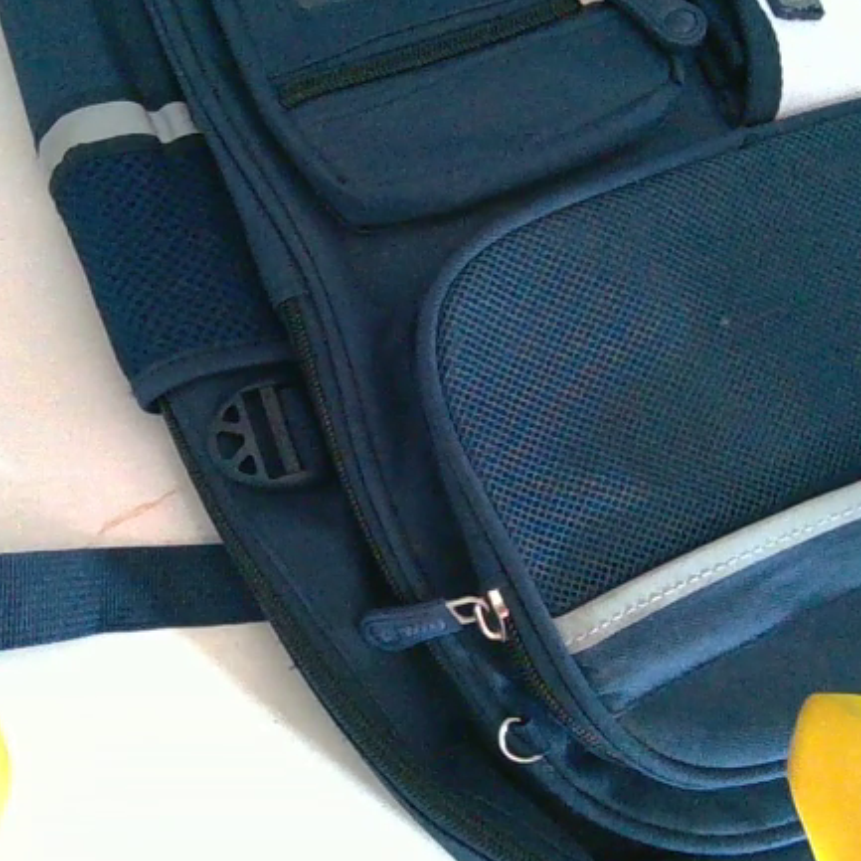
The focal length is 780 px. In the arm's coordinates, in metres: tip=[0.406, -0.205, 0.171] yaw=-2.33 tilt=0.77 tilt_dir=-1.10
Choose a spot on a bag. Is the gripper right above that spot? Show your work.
Bag: pixel (700, 370)
Where the gripper would land: (238, 696)
Offset right in the image ~ 0.108 m
Offset up in the image ~ 0.083 m
Image right, in the arm's axes = (cos(yaw), sin(yaw)) = (cos(-2.33), sin(-2.33)) = (-0.688, -0.725)
Image up, in the arm's axes = (-sin(yaw), cos(yaw)) = (0.725, -0.688)
Move = offset right * image right + offset up * image up = 0.108 * (-0.688, -0.725) + 0.083 * (0.725, -0.688) = (-0.014, -0.135) m
Goal = tip + move = (0.406, -0.205) + (-0.014, -0.135) = (0.392, -0.340) m
Length of the move = sqrt((-0.014)**2 + (-0.135)**2) = 0.136 m
Lined up (within 0.02 m)? 0.136 >= 0.02, so no
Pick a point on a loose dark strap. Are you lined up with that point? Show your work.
Loose dark strap: pixel (44, 605)
Where the gripper would land: (238, 696)
Offset right in the image ~ -0.055 m
Offset up in the image ~ 0.025 m
Image right, in the arm's axes = (cos(yaw), sin(yaw)) = (cos(-2.33), sin(-2.33)) = (-0.688, -0.725)
Image up, in the arm's axes = (-sin(yaw), cos(yaw)) = (0.725, -0.688)
Move = offset right * image right + offset up * image up = -0.055 * (-0.688, -0.725) + 0.025 * (0.725, -0.688) = (0.056, 0.023) m
Goal = tip + move = (0.406, -0.205) + (0.056, 0.023) = (0.462, -0.182) m
Length of the move = sqrt(0.056**2 + 0.023**2) = 0.061 m
Lined up (within 0.02 m)? 0.061 >= 0.02, so no
